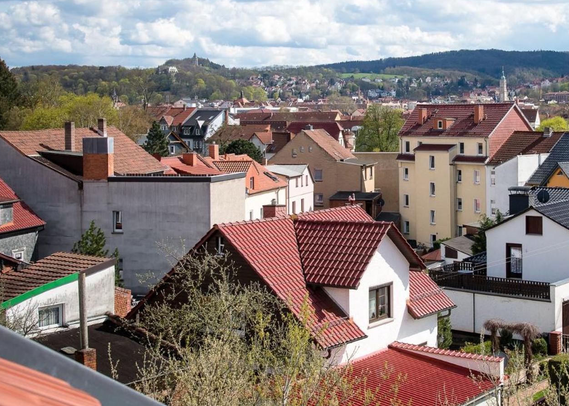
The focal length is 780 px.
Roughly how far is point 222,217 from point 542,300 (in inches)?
533

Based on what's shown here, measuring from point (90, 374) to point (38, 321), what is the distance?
18261 mm

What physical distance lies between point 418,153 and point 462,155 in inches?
159

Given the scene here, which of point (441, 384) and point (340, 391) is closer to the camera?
point (340, 391)

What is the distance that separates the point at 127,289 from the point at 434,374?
16.2 metres

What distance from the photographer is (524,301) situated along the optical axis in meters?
29.6

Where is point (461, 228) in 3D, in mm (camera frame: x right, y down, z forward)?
(12527, 1808, 55066)

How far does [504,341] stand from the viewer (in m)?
28.0

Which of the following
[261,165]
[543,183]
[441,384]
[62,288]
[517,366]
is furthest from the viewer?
[261,165]

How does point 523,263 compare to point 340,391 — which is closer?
point 340,391

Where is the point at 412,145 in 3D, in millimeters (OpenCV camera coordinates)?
(9889, -4428, 59901)

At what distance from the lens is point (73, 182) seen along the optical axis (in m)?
35.4

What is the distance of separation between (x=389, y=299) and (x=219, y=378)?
33.9ft

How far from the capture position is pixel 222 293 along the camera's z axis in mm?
14261

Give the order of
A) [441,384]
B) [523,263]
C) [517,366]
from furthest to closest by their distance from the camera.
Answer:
[523,263] > [441,384] > [517,366]

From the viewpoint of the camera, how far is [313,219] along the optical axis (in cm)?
2182

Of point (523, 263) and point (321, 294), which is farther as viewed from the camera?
point (523, 263)

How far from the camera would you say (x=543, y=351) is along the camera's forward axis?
2736cm

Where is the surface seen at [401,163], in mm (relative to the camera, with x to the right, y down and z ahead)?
(9087, -3077, 60218)

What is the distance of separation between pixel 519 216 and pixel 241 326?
18.9 metres

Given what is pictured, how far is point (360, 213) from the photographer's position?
24.8 metres

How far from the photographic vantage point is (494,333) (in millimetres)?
27001

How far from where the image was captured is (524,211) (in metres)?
31.0
